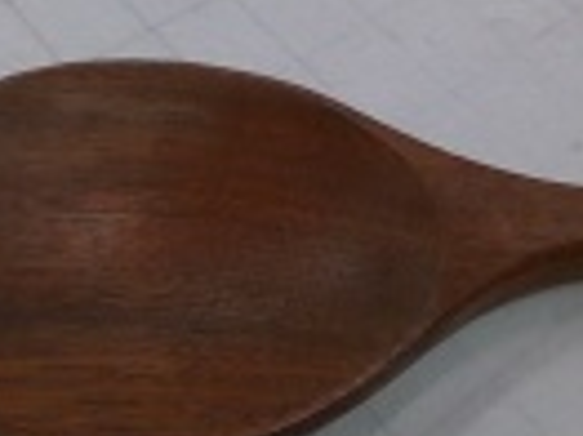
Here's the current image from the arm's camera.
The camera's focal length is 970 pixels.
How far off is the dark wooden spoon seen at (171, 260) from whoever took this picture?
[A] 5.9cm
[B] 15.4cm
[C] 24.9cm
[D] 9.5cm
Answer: B
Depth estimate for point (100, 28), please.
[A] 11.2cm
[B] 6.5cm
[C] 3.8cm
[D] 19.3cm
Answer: D
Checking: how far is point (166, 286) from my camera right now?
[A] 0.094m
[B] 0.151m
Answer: B
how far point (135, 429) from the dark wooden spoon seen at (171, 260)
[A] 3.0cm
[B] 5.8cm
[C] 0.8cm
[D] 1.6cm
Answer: A
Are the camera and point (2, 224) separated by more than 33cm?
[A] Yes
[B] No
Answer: B
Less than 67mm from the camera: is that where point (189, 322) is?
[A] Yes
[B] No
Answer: B
